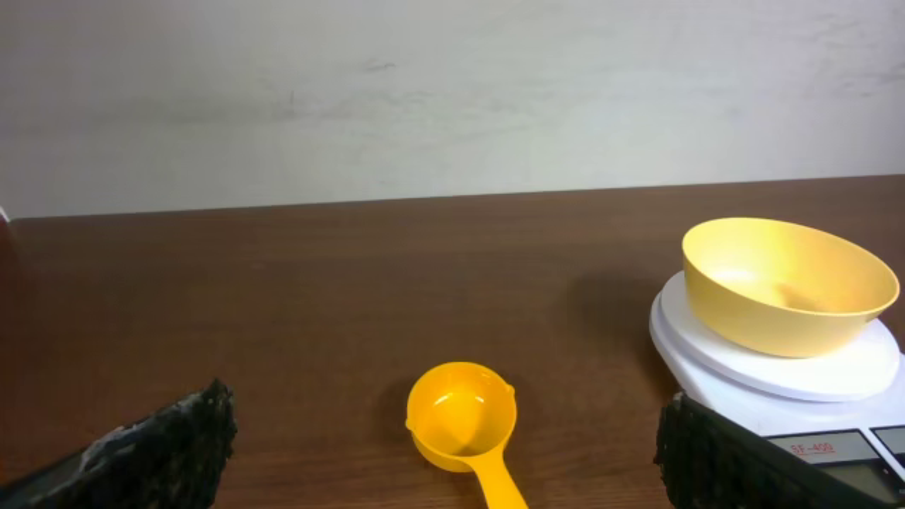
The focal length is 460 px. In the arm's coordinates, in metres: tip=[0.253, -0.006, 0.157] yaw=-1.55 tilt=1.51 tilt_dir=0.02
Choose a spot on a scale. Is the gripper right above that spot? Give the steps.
Scale: at (849, 381)
Going straight down, the gripper lands: below the picture
Gap right in the picture ≈ 0.235 m
Gap up in the picture ≈ 0.137 m
Picture right, in the arm's axes = (cos(yaw), sin(yaw)) = (cos(-1.55), sin(-1.55)) = (0.021, -1.000)
Picture up, in the arm's axes = (-sin(yaw), cos(yaw)) = (1.000, 0.021)
Move = gap right × picture right + gap up × picture up = 0.235 × (0.021, -1.000) + 0.137 × (1.000, 0.021) = (0.142, -0.232) m
Goal = tip + move = (0.253, -0.006) + (0.142, -0.232) = (0.395, -0.238) m
Length of the move = √(0.142² + (-0.232)²) = 0.272 m
Lined up (within 0.02 m)? 0.272 ≥ 0.02, so no
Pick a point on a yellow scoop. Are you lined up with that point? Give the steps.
Yellow scoop: at (463, 422)
Going straight down, the gripper lands: below the picture
Gap right in the picture ≈ -0.002 m
Gap up in the picture ≈ 0.138 m
Picture right, in the arm's axes = (cos(yaw), sin(yaw)) = (cos(-1.55), sin(-1.55)) = (0.021, -1.000)
Picture up, in the arm's axes = (-sin(yaw), cos(yaw)) = (1.000, 0.021)
Move = gap right × picture right + gap up × picture up = -0.002 × (0.021, -1.000) + 0.138 × (1.000, 0.021) = (0.138, 0.005) m
Goal = tip + move = (0.253, -0.006) + (0.138, 0.005) = (0.391, -0.001) m
Length of the move = √(0.138² + 0.005²) = 0.138 m
Lined up (within 0.02 m)? 0.138 ≥ 0.02, so no
